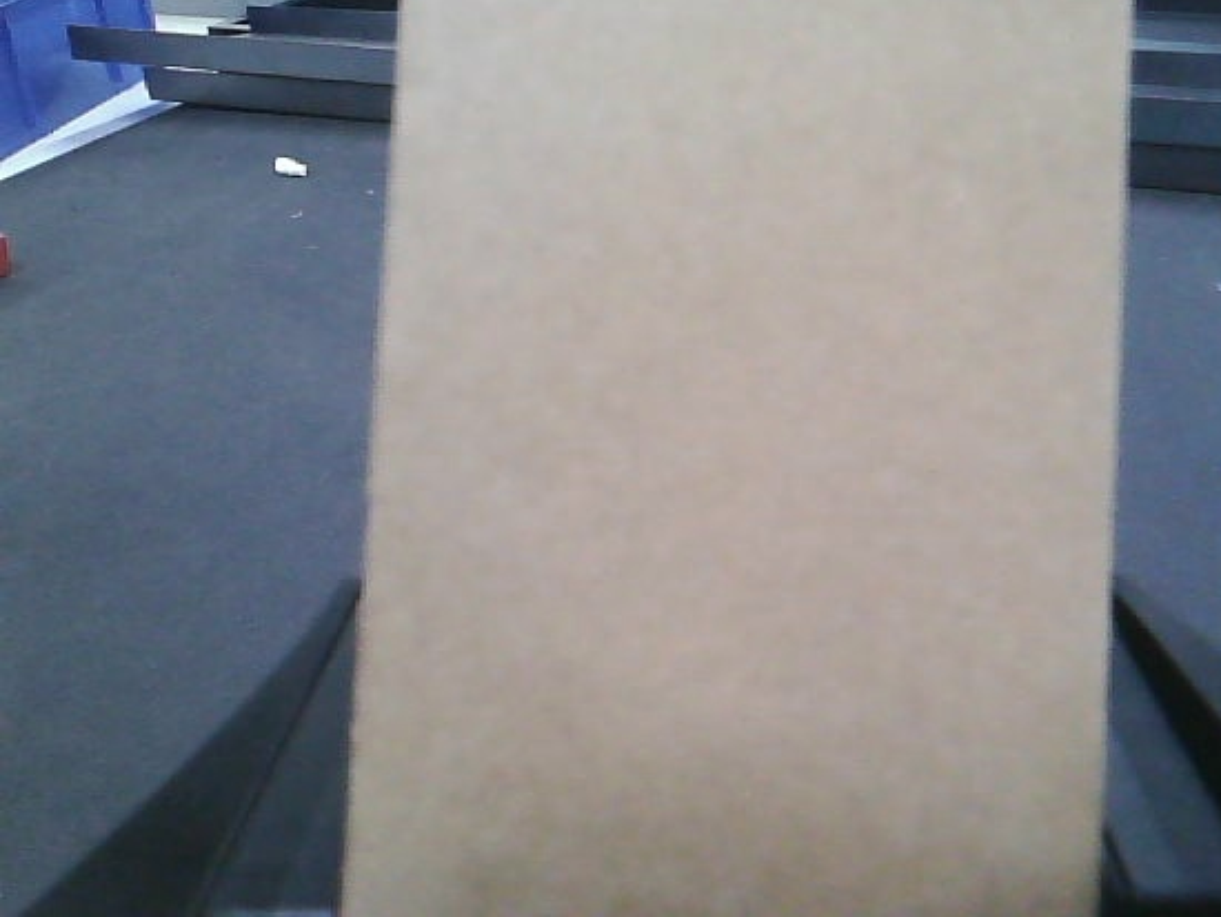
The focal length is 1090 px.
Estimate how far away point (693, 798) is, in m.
0.09
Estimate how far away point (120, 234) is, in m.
0.95
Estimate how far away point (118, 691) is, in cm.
48.0
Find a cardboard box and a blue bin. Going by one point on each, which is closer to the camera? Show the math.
Cardboard box: pixel (744, 363), depth ≈ 8.6 cm
Blue bin: pixel (67, 32), depth ≈ 113.1 cm
Comparison: 8.6 < 113.1
Answer: cardboard box
